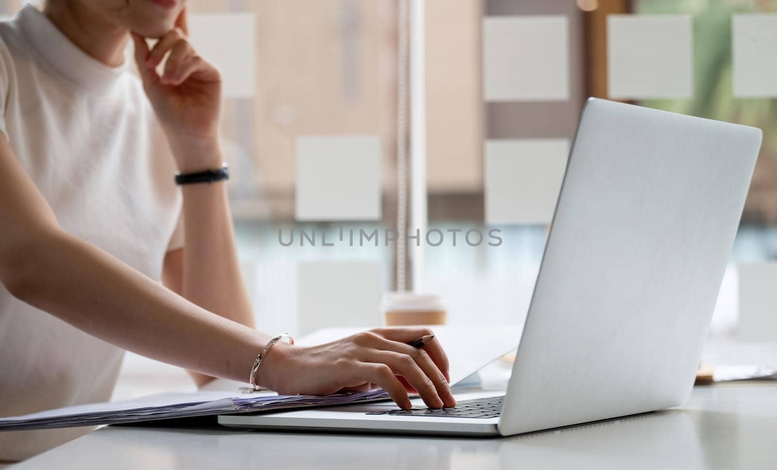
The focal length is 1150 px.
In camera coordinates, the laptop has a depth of 802 mm.
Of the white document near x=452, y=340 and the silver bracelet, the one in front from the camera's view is the silver bracelet.
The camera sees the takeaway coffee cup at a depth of 1381 mm.
